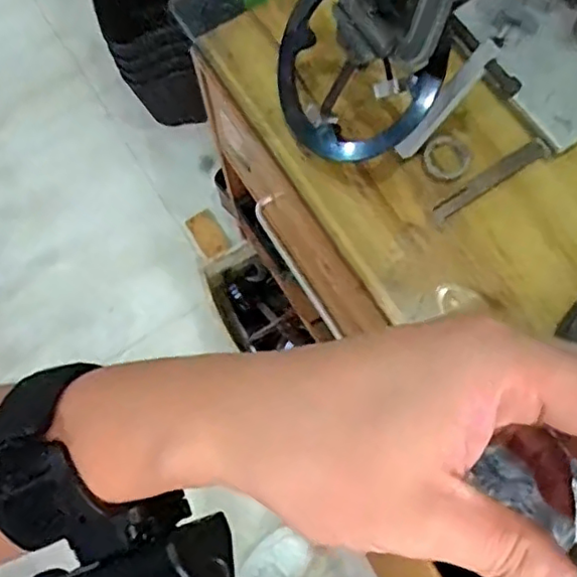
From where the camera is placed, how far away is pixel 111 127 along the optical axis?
1.65 metres

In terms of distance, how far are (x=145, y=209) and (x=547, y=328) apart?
3.748 feet

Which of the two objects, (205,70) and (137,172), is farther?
(137,172)

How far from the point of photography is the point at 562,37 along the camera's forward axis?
0.63 metres

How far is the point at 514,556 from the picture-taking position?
184mm

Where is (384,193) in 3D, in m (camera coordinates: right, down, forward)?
(0.092, -0.091, 0.607)

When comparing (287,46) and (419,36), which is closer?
(419,36)

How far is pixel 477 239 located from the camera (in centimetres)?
59.9

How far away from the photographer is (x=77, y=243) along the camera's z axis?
1.49 m

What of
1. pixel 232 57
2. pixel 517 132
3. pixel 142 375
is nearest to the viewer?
pixel 142 375

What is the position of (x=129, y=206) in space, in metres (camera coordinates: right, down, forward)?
(-0.386, -0.198, 1.535)

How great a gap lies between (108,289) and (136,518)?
4.244ft

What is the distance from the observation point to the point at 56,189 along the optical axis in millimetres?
1535

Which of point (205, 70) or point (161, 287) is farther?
point (161, 287)

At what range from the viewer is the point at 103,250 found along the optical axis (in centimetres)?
148.9

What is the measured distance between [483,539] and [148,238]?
4.586 ft

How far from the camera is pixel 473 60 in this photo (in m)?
0.53

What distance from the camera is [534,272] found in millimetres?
593

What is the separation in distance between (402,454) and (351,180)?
0.46 metres

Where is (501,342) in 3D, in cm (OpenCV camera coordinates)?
(5.8, 1.5, 17.0)

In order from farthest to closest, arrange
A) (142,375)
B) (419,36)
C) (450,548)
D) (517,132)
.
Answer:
(517,132)
(419,36)
(142,375)
(450,548)

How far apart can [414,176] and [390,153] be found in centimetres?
3.2

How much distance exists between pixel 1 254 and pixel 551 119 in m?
1.23
